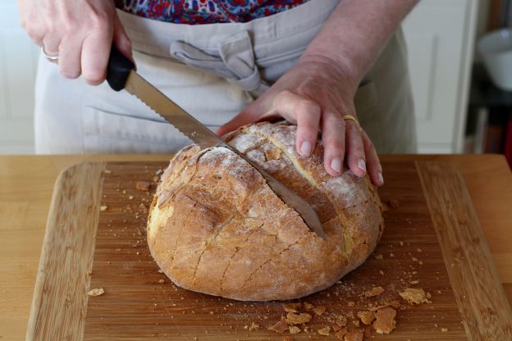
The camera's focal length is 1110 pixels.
At what distance from the camera does the crusty bread loaf at pixel (256, 223) appear? Reply in plain English.
Roughly 1021 mm.
is the crusty bread loaf at pixel (256, 223) thinner than 400 mm across
(yes/no)
yes
How far does the serrated bread knife lie from the point of view of this shot? Reply in plain English.
Roughly 1101 mm from the viewpoint.
